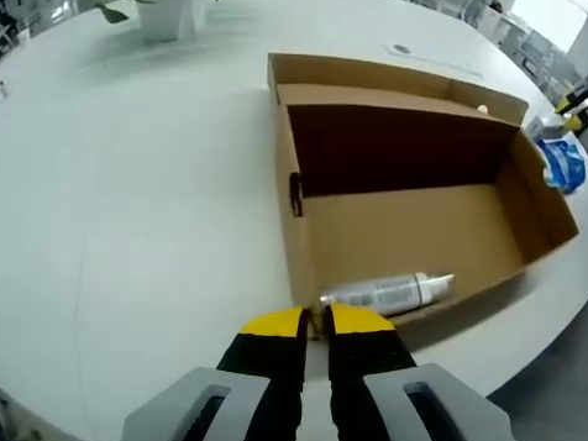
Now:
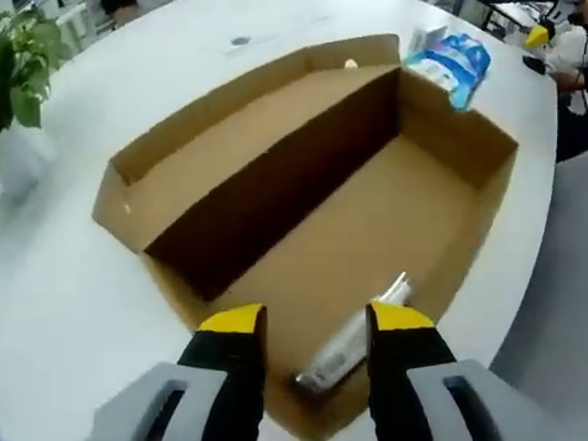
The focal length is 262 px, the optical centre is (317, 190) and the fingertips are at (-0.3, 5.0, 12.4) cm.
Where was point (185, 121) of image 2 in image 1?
[342, 69]
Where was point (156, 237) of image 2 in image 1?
[299, 104]
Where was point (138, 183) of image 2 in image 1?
[287, 85]
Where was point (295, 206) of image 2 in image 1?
[392, 177]
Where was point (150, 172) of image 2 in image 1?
[299, 84]
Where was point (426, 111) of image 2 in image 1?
[522, 170]
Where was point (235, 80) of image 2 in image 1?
[391, 67]
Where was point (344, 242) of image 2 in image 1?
[414, 224]
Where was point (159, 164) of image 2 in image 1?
[309, 85]
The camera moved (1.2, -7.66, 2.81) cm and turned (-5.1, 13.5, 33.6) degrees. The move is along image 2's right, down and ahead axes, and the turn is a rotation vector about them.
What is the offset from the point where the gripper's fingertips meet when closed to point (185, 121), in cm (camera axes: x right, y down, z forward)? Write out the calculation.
Match in image 1: (342, 69)
Lens distortion: large, but it has little effect on this depth
Corrected for the turn = (342, 69) rotated by (5.1, -13.5, -33.6) degrees = (198, 61)
Parallax in y = 61 - 121 = -60 px
Pixels from centre = 61 - 190 = -129 px
Depth = (focal length * move down - pixels from centre * move ahead) / parallax = (262 * (-7.66) - (-129) * 2.81) / (-60) = (-2006.92 - (-362.49)) / (-60) = -1644.43 / (-60) = 27.4 cm
Right of the camera ~ -15.5 cm
Down from the camera ~ -8.1 cm
Offset = (right, down, depth) - fingertips = (-15.5, -8.1, 27.4) - (-0.3, 5.0, 12.4) = (-15.2, -13.1, 15.0) cm
Would the fingertips close on that exact spot? no
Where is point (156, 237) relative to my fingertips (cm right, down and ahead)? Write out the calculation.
Match in image 1: (299, 104)
Lens distortion: too large to triangulate
Depth by eye ~ 13.7 cm
Right of the camera ~ -9.9 cm
Down from the camera ~ 2.9 cm
Offset = (right, down, depth) - fingertips = (-9.9, 2.9, 13.7) - (-0.3, 5.0, 12.4) = (-9.6, -2.1, 1.3) cm
Would the fingertips close on that exact spot? no
